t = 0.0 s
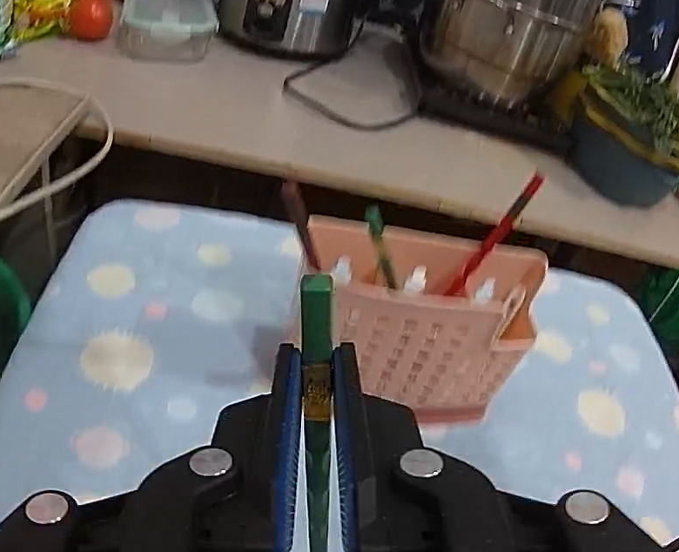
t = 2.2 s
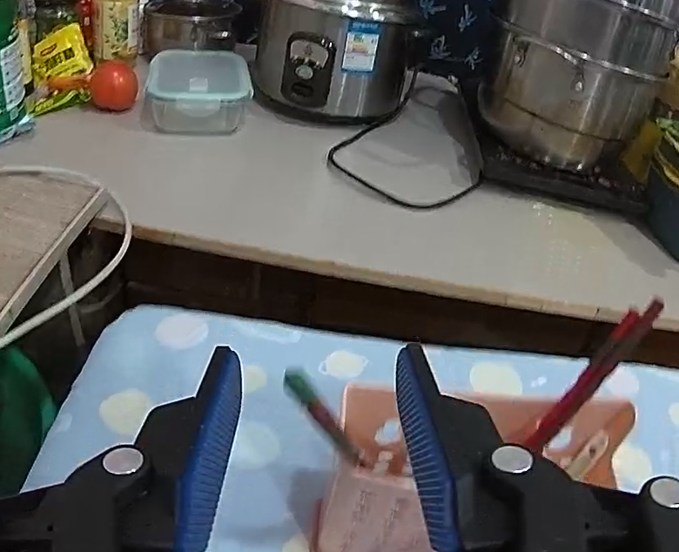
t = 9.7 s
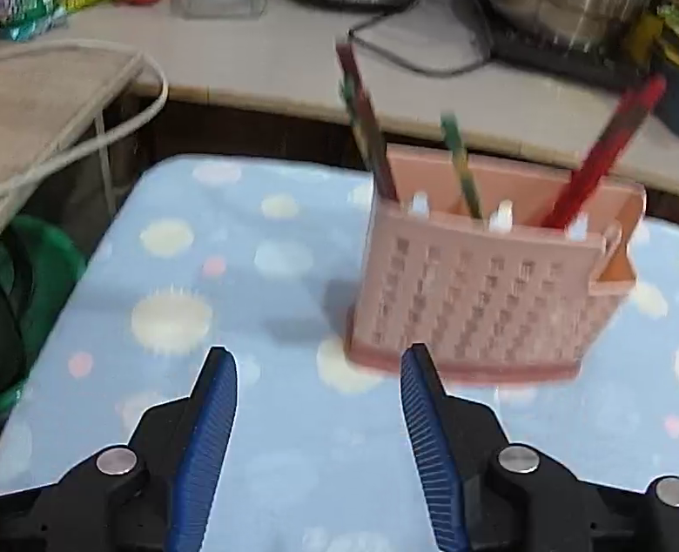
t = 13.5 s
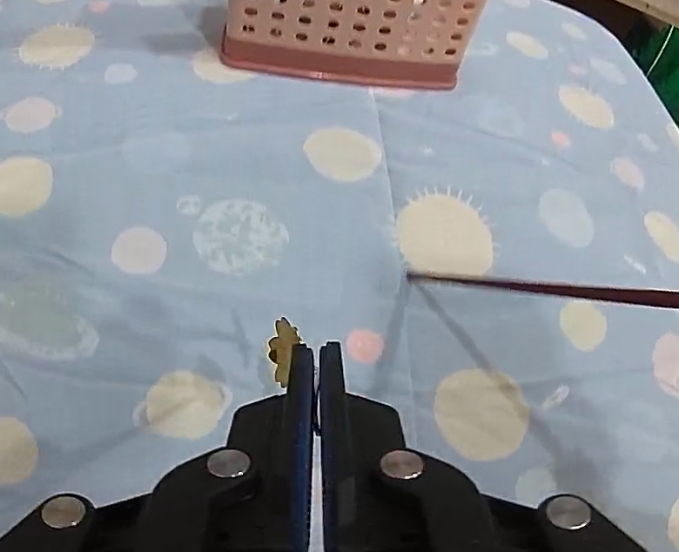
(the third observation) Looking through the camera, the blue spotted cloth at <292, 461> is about 12.7 inches away.
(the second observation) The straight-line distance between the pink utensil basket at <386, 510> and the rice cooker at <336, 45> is 23.8 inches.
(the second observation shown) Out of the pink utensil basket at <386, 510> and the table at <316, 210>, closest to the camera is the pink utensil basket.
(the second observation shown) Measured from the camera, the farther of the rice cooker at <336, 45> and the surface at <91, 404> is the rice cooker at <336, 45>.
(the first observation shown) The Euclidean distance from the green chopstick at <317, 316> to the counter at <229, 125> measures 22.5 inches.
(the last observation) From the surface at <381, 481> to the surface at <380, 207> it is 9.8 inches.
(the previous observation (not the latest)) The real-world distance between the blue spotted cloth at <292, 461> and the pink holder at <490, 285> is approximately 6.4 inches.
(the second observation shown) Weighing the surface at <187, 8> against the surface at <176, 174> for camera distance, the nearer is the surface at <176, 174>.
